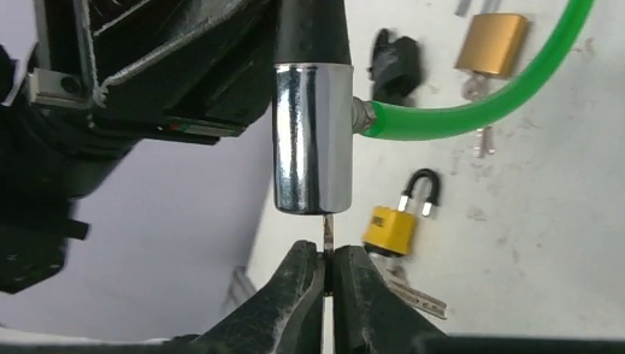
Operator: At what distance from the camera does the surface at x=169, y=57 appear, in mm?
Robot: 153 millimeters or so.
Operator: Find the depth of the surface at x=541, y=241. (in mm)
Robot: Roughly 323 millimeters.
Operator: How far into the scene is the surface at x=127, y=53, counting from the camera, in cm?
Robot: Around 17.3 centimeters.
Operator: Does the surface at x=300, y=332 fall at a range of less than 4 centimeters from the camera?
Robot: No
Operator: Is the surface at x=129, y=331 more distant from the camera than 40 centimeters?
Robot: Yes
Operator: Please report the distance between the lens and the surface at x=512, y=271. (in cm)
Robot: Approximately 33.9 centimeters.
